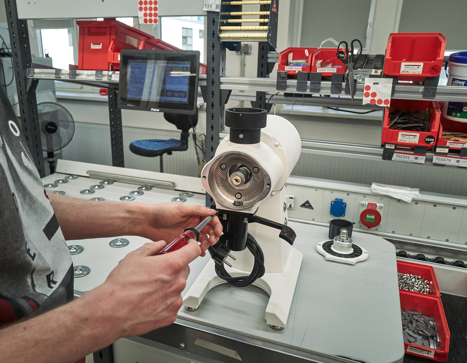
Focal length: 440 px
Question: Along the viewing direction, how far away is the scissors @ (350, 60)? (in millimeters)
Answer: That's 1527 millimeters.

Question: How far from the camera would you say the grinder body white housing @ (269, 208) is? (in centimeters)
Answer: Its depth is about 118.2 centimeters.

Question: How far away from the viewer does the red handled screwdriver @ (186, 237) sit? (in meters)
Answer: It's 0.934 meters away.

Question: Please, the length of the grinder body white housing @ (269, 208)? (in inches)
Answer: It comes to about 21.7 inches.

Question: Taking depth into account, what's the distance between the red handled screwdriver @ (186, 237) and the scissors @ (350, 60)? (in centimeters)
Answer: The distance is about 94.4 centimeters.

